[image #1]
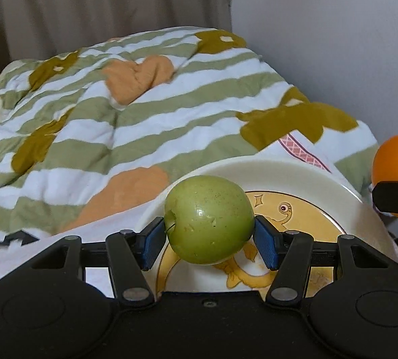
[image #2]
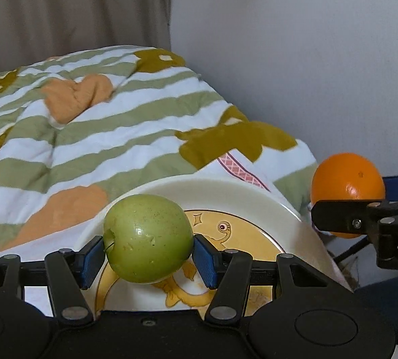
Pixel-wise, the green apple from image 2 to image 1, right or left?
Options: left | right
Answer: right
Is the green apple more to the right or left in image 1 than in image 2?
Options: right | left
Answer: right
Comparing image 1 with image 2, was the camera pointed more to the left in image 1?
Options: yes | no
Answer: yes
